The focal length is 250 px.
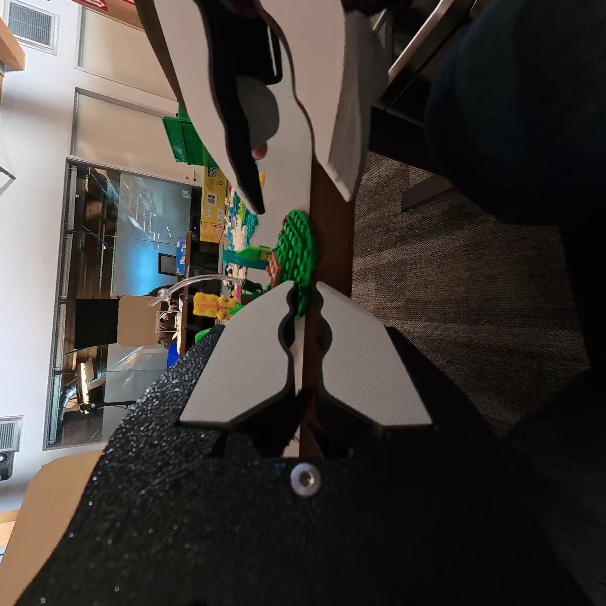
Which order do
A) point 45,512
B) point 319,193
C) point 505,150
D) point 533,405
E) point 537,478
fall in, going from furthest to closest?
point 533,405, point 45,512, point 505,150, point 537,478, point 319,193

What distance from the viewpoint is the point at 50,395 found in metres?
3.199

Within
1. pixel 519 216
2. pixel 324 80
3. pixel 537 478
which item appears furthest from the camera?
pixel 519 216

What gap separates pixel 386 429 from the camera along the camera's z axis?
0.205ft

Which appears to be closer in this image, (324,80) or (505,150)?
(324,80)

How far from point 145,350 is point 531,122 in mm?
4318

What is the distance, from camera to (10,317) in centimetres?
305.9

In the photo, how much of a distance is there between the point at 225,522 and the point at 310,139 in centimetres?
18.2

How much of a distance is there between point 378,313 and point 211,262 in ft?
4.471

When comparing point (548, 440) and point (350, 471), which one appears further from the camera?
point (548, 440)

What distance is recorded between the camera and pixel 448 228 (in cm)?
85.9

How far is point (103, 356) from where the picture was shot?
352.0cm

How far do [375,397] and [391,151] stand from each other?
80.1cm

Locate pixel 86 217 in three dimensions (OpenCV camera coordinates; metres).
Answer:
(-2.959, -1.174, 3.482)

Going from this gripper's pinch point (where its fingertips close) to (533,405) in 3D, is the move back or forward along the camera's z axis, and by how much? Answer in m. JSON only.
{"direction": "forward", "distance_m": 0.472}

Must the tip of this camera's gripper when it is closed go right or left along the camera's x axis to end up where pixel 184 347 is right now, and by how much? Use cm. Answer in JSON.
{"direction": "left", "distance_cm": 83.8}

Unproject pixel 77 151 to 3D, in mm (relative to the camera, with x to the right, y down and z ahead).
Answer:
(-3008, -2030, 3396)

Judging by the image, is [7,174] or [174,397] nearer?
[174,397]

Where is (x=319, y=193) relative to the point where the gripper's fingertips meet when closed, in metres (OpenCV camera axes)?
(0.009, -0.057, 0.011)

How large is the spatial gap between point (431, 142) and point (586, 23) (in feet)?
0.436

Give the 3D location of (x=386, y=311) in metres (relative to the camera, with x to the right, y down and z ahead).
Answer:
(0.367, 0.037, 1.116)

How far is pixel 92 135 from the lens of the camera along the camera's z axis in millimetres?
3463

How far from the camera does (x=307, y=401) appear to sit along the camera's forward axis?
14.8 cm

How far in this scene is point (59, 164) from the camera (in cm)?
327.9

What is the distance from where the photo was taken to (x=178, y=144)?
52.6 centimetres

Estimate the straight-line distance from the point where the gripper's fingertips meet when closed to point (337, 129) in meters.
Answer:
0.075

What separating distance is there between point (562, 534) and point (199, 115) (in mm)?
311
